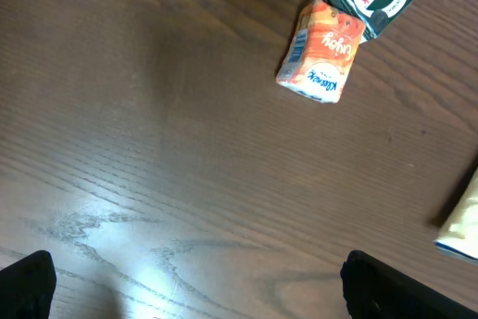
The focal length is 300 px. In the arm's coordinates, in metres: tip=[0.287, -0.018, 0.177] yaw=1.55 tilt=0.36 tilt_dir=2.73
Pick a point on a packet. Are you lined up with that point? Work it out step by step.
Packet: at (377, 8)
Going straight down, the gripper lands at: (165, 174)
Offset right in the picture ≈ 0.179 m
Offset up in the picture ≈ 0.145 m
Picture right, in the arm's axes = (cos(yaw), sin(yaw)) = (cos(1.55), sin(1.55)) = (0.021, 1.000)
Picture up, in the arm's axes = (-sin(yaw), cos(yaw)) = (-1.000, 0.021)
Move = offset right * picture right + offset up * picture up = 0.179 * (0.021, 1.000) + 0.145 * (-1.000, 0.021) = (-0.141, 0.182) m
Goal = tip + move = (0.287, -0.018) + (-0.141, 0.182) = (0.146, 0.164) m
Length of the move = sqrt((-0.141)^2 + 0.182^2) = 0.230 m
Lined up (within 0.02 m)? 0.230 >= 0.02, so no
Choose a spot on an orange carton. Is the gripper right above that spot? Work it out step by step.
Orange carton: at (328, 34)
Going straight down, the gripper lands at: (165, 174)
Offset right in the picture ≈ 0.134 m
Offset up in the picture ≈ 0.121 m
Picture right, in the arm's axes = (cos(yaw), sin(yaw)) = (cos(1.55), sin(1.55)) = (0.021, 1.000)
Picture up, in the arm's axes = (-sin(yaw), cos(yaw)) = (-1.000, 0.021)
Move = offset right * picture right + offset up * picture up = 0.134 * (0.021, 1.000) + 0.121 * (-1.000, 0.021) = (-0.118, 0.137) m
Goal = tip + move = (0.287, -0.018) + (-0.118, 0.137) = (0.169, 0.119) m
Length of the move = sqrt((-0.118)^2 + 0.137^2) = 0.181 m
Lined up (within 0.02 m)? 0.181 >= 0.02, so no
